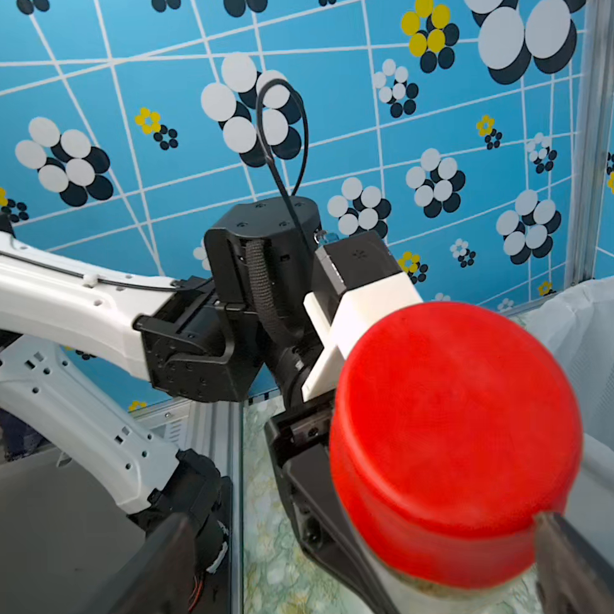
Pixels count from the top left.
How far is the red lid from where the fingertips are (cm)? 3.5 centimetres
